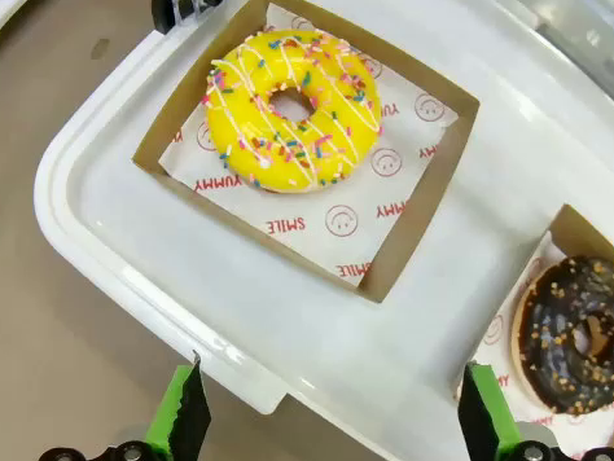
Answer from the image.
Query: The spot at (174, 84) is how far from the dark chocolate donut at (580, 334)? (Unit: mm)
Result: roughly 276 millimeters
Query: depth from camera for the spot at (466, 82)
(Unit: mm)
Result: roughly 279 millimeters
Query: how far away is the dark chocolate donut at (580, 334) from the camera in this shot
(Unit: mm)
Result: roughly 237 millimeters
Query: the camera and the spot at (403, 112) more than 200 millimeters apart?
Result: yes
